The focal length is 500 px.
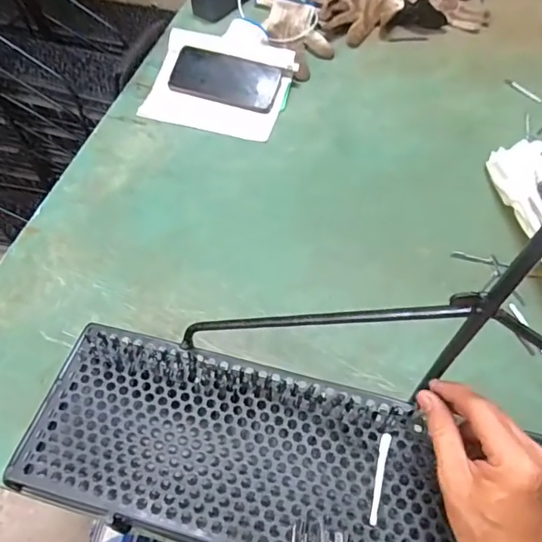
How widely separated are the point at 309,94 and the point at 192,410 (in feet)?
1.765

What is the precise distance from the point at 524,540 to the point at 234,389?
9.07 inches

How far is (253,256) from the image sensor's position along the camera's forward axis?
0.593 metres

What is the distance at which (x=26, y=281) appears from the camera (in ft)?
1.849

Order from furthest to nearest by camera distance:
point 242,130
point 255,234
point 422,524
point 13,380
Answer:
point 242,130 > point 255,234 > point 13,380 > point 422,524

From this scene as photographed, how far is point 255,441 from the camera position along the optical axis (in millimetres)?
403

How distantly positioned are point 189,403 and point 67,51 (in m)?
1.018

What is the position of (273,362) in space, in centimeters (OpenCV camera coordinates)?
(0.3, 9.5, 51.6)

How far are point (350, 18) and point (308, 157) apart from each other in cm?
32.8

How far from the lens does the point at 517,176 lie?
63.5 centimetres

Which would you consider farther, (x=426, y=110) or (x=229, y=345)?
(x=426, y=110)

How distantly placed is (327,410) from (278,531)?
0.098 metres

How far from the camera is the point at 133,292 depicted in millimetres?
560

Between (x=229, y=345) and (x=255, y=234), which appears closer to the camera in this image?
(x=229, y=345)

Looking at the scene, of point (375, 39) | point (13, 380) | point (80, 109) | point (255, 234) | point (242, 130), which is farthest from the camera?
point (80, 109)

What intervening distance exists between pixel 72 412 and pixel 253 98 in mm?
523

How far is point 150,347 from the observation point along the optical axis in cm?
44.5

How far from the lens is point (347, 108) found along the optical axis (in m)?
0.749

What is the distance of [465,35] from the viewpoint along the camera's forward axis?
84.7 centimetres

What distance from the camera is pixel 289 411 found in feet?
1.360

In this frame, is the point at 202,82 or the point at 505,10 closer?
the point at 202,82

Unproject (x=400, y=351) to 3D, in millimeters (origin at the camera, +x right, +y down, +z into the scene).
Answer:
(136, 85, 523)

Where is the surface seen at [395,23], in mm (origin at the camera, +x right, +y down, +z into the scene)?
(214, -427, 857)
